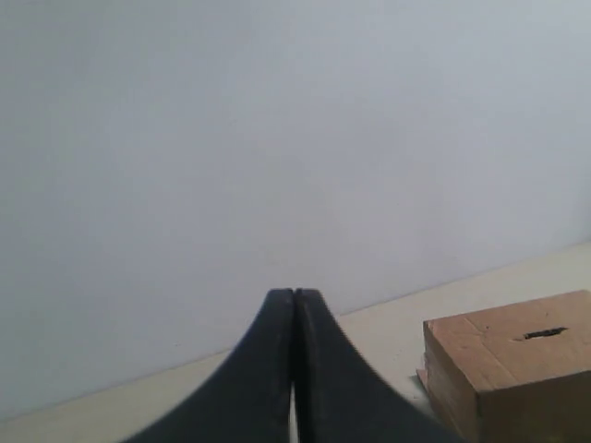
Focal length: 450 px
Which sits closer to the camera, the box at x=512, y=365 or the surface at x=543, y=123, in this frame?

the box at x=512, y=365

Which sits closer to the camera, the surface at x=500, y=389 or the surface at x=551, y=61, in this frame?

the surface at x=500, y=389

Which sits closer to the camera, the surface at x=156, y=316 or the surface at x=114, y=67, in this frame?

the surface at x=114, y=67

